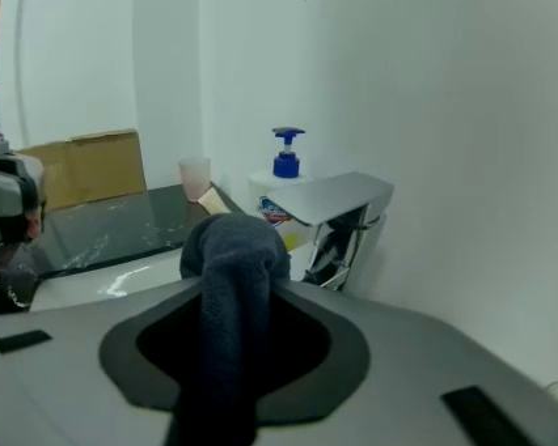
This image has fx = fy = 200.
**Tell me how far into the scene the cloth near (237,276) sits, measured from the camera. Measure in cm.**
8.6 cm

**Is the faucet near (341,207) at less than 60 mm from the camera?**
no

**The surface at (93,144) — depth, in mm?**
540 mm

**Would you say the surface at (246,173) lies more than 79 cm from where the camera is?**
no

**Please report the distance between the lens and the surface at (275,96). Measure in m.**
0.275 m

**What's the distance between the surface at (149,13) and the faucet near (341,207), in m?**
0.681 m

